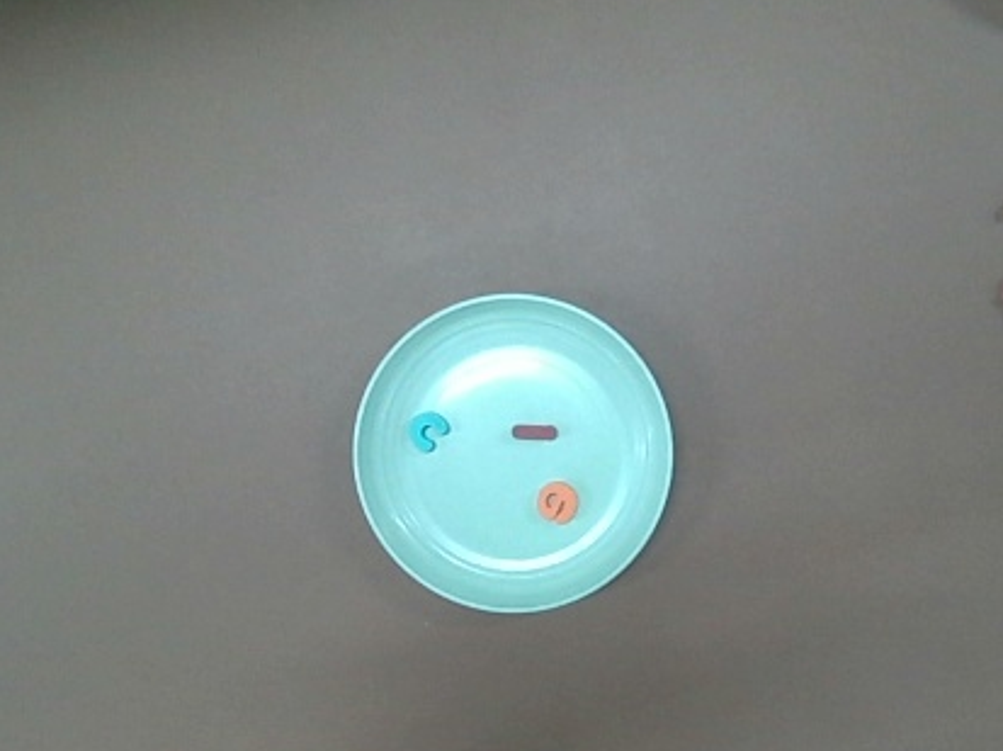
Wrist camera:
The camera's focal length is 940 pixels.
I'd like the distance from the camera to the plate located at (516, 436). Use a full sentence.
The depth of the plate located at (516, 436) is 23.5in.
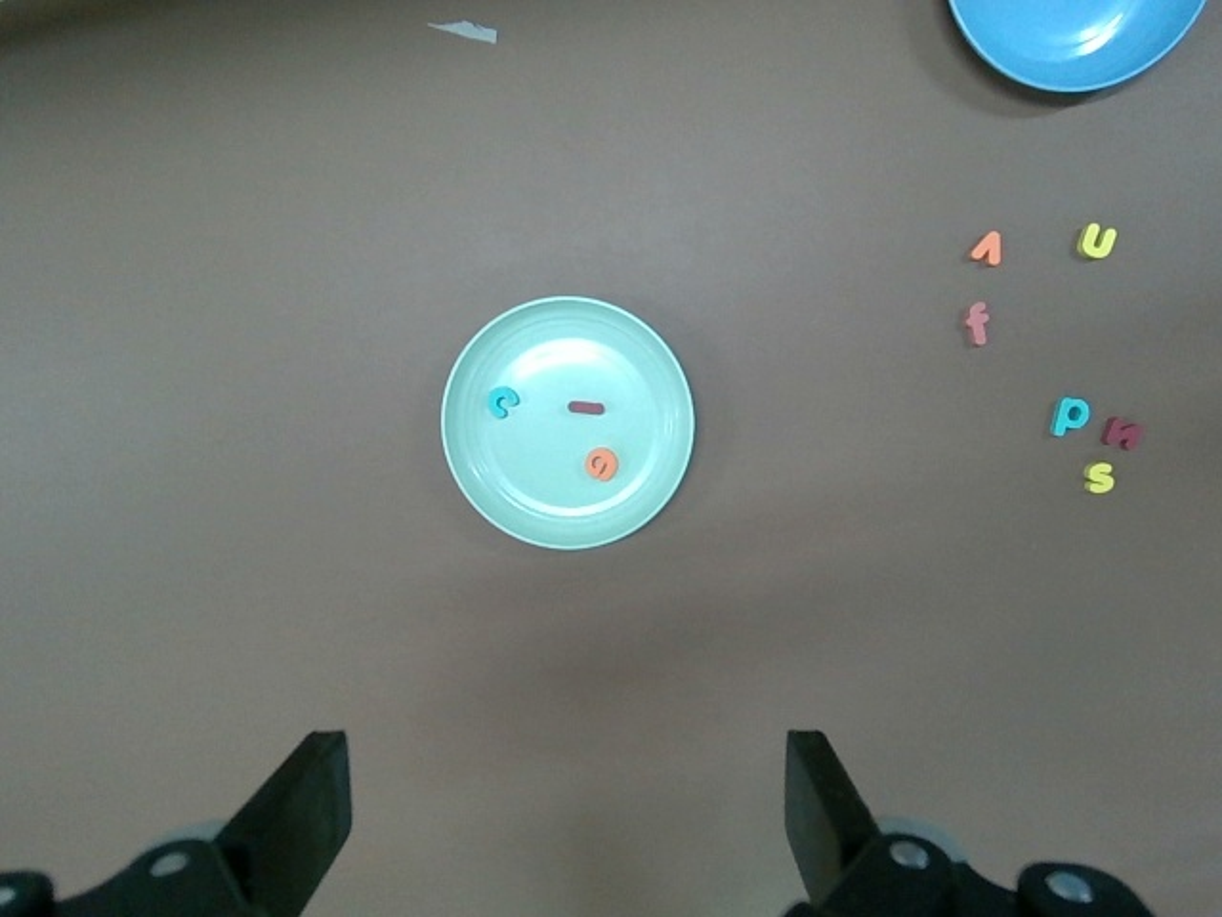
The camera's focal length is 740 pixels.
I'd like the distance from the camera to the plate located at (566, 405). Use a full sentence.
The depth of the plate located at (566, 405) is 23.3in.
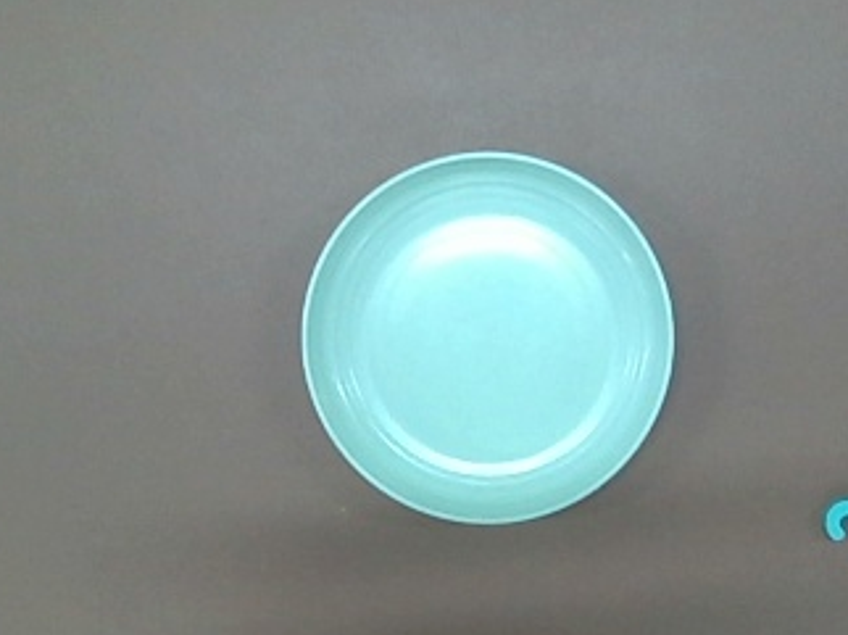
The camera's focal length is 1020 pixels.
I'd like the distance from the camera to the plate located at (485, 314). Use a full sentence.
The depth of the plate located at (485, 314) is 21.9in.
